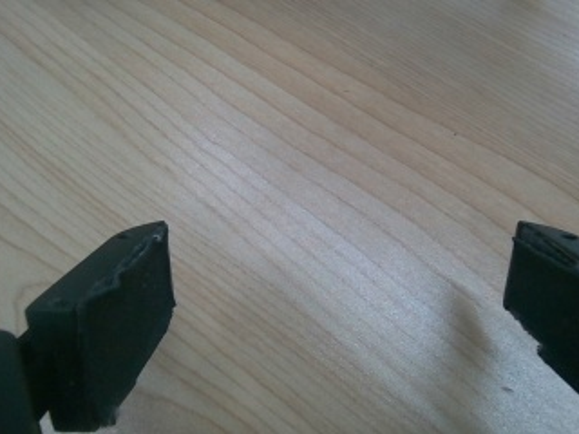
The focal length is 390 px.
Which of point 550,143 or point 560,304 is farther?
point 550,143

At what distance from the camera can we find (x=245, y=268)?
12.2cm

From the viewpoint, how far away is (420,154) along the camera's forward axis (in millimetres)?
136

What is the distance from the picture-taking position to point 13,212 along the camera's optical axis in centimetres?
13.7

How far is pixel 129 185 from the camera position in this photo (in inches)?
5.46

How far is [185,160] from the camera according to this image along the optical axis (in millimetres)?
142

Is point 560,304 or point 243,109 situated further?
point 243,109

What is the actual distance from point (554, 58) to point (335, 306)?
0.435 feet

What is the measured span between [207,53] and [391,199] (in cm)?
9.9

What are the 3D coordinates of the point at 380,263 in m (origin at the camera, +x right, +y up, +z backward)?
(0.028, -0.014, -0.120)

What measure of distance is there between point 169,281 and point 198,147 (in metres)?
0.07

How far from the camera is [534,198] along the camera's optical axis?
0.411ft

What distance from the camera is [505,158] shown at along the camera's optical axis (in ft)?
0.43

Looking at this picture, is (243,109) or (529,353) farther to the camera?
(243,109)

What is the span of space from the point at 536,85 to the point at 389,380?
0.12 meters

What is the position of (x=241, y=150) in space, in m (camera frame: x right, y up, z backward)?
(-0.017, 0.024, -0.142)

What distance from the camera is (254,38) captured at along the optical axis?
0.17 metres

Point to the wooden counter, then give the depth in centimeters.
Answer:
[301,136], 14.3 centimeters
